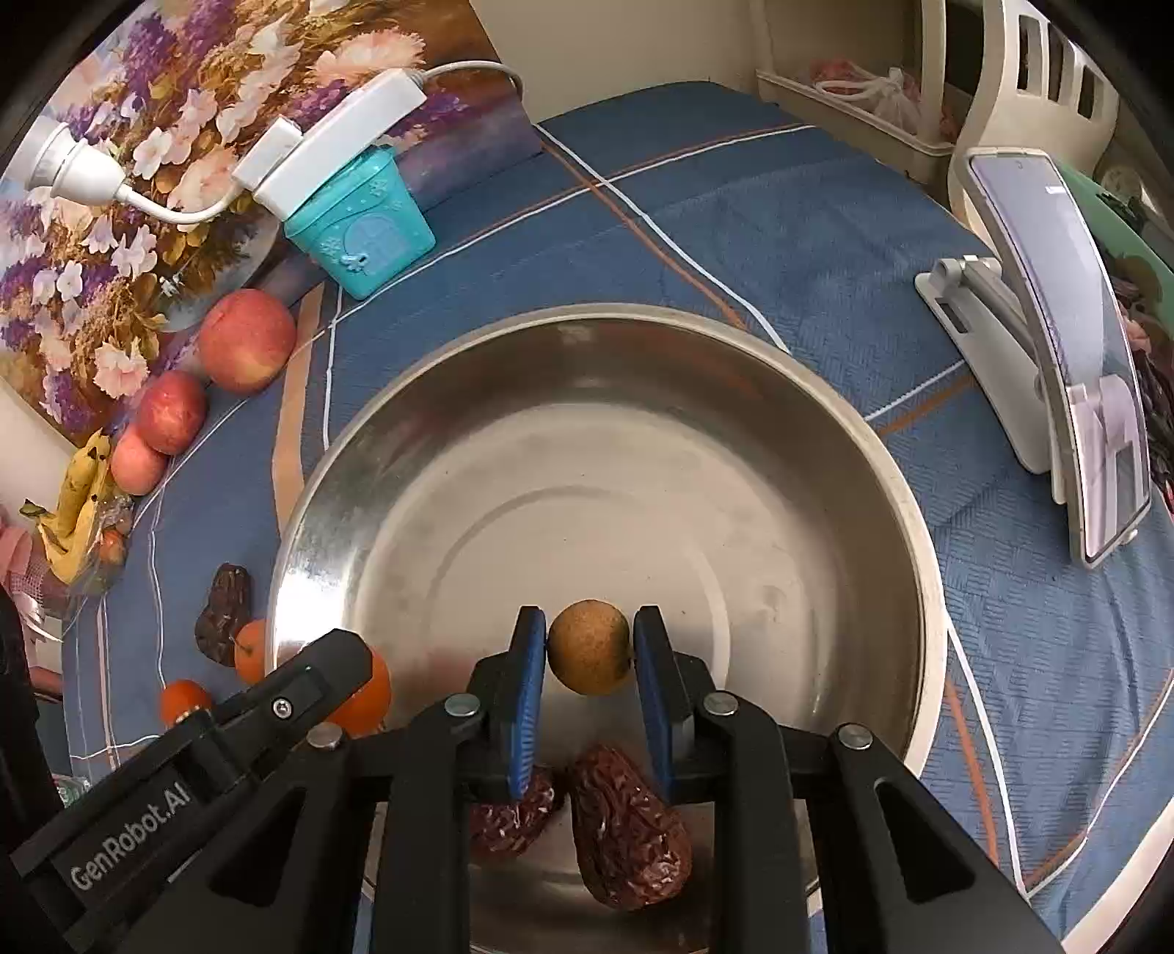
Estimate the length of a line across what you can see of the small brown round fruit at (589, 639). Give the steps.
Actual span: about 2.6 cm
Edges: (589, 599), (589, 696)
Span in the image = 696 - 599 = 97 px
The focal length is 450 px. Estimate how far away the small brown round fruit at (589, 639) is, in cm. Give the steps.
Distance from the camera = focal length * actual span / span in the image = 450 * 2.6 / 97 = 12.1 cm
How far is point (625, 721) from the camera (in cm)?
13.3
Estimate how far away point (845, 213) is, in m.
0.177
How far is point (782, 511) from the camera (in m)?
0.137
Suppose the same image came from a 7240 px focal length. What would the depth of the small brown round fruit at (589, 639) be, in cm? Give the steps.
Distance from the camera = focal length * actual span / span in the image = 7240 * 2.6 / 97 = 194.1 cm
